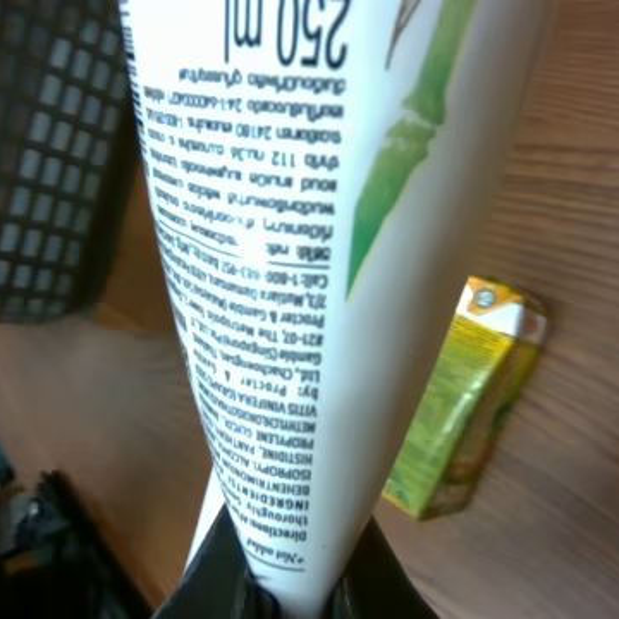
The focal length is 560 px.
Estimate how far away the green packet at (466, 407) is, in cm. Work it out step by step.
Actual size ≈ 13.2 cm
Edges: (421, 519), (514, 289)
Apparent size = √((514 − 421)² + (519 − 289)²) = 248 px
Distance from the camera = focal length × actual size / apparent size = 560 × 13.2 / 248 = 29.8 cm
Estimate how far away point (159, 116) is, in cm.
5.1
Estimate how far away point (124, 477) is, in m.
0.56
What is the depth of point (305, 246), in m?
0.05
